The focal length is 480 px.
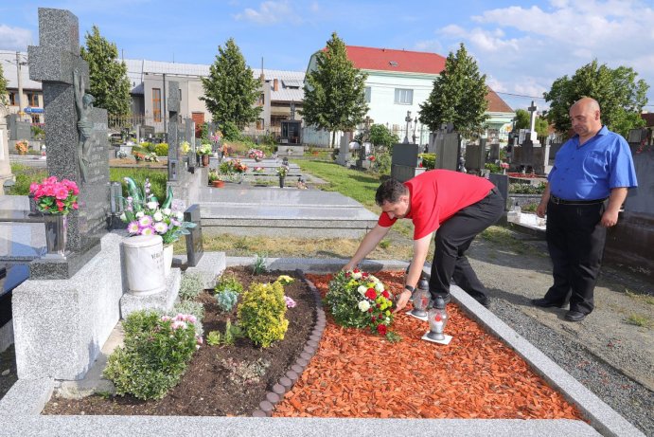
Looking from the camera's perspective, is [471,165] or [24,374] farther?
[471,165]

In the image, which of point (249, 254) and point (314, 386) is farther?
point (249, 254)

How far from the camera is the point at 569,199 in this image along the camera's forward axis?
14.8 ft

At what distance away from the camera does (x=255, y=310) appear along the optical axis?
307cm

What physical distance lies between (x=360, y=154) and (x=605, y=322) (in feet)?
60.5

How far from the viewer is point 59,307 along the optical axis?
2.73 meters

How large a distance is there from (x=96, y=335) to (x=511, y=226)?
25.7ft

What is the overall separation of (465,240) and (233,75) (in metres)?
33.8

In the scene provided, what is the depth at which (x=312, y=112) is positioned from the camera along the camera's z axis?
3516 centimetres

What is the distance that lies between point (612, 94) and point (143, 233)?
121ft

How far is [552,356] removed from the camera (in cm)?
372

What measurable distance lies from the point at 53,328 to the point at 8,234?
3510 millimetres

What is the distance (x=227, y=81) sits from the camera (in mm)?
34562

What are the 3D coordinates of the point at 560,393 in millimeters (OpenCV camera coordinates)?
(1371, 1027, 2836)

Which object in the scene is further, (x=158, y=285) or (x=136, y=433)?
(x=158, y=285)

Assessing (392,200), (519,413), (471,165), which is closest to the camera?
(519,413)

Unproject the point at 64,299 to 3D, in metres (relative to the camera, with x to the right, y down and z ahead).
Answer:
(-1.48, 0.45, 2.73)

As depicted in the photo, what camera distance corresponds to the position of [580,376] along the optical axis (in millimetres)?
3432

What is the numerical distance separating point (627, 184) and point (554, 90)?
4257 centimetres

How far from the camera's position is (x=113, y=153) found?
68.3 feet

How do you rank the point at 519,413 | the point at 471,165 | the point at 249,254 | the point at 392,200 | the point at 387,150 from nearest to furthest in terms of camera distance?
the point at 519,413, the point at 392,200, the point at 249,254, the point at 471,165, the point at 387,150

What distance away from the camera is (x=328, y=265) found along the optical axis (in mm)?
5066

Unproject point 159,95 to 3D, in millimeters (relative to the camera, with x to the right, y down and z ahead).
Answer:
(-14982, -11003, 43250)
